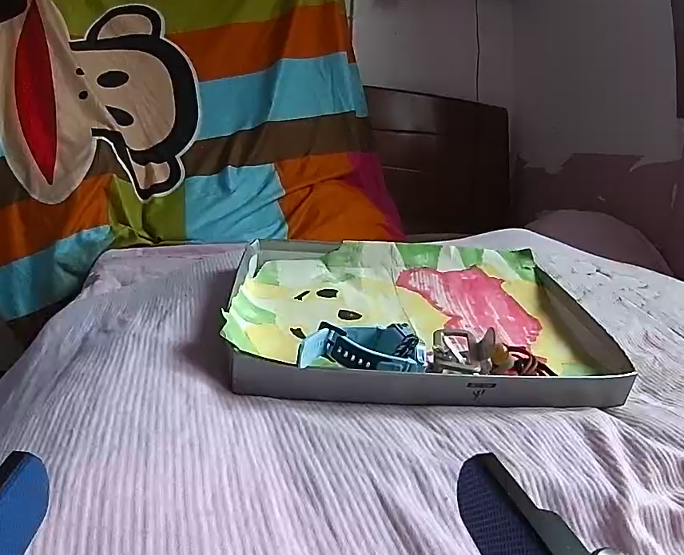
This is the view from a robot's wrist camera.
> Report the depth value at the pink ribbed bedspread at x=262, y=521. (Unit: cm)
20.3
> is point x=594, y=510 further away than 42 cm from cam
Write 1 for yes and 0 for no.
0
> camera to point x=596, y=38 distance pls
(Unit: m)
1.400
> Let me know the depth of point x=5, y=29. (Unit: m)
1.057
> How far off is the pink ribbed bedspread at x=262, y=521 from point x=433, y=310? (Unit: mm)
337
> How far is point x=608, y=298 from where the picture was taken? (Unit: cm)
54.4
